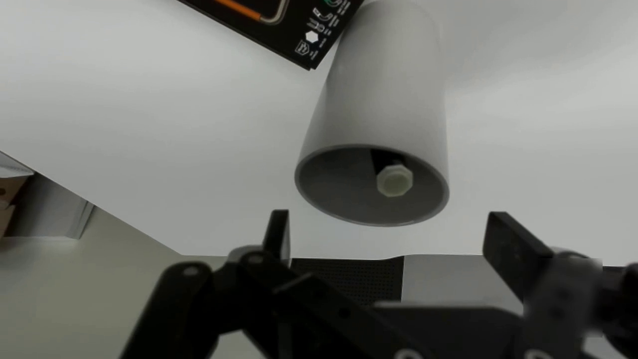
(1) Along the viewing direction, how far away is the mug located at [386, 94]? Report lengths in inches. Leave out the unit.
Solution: 7.2
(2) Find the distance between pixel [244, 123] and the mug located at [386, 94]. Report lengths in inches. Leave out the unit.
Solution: 8.8
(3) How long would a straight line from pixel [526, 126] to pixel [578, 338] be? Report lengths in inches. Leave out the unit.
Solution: 10.8
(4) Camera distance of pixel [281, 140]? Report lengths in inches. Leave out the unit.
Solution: 15.3
